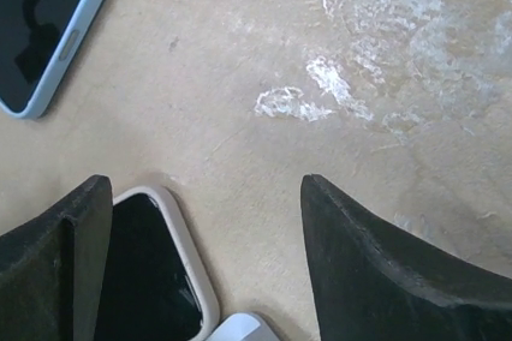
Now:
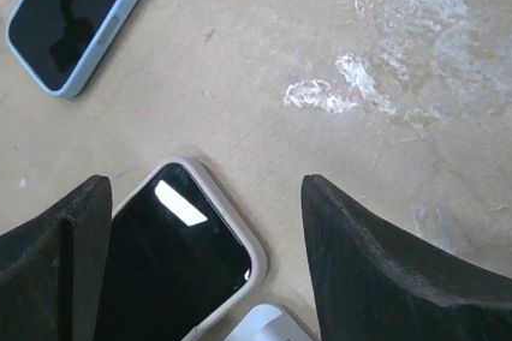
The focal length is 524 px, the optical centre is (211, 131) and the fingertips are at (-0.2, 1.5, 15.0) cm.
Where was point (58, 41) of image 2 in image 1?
[23, 51]
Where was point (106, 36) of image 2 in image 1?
[67, 51]
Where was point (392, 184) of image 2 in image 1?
[374, 194]
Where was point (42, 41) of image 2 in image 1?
[4, 55]
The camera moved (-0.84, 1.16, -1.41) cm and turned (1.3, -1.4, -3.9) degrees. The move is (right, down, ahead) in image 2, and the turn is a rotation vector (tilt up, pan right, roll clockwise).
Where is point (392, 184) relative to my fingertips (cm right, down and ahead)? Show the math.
In image 1: (374, 194)
Lens distortion: small
Corrected for the turn = (374, 194) rotated by (-1.3, 1.4, 3.9) degrees = (384, 218)
Disparity in y = 218 - 184 = 34 px
Pixels from centre = 218 - 131 = 87 px
Depth = (focal length × move down - pixels from centre × move ahead) / disparity = (524 × 1.16 - 87 × (-1.41)) / 34 = (607.84 - (-122.67)) / 34 = 730.51 / 34 = 21.5 cm
Right of the camera = (x - centre x) × depth / focal length = (392 - 211) × 21.5 / 524 = 7.4 cm
Down from the camera = (y - centre y) × depth / focal length = (184 - 131) × 21.5 / 524 = 2.2 cm
Offset = (right, down, depth) - fingertips = (7.4, 2.2, 21.5) - (-0.2, 1.5, 15.0) = (7.6, 0.7, 6.5) cm
Between the fingers? no
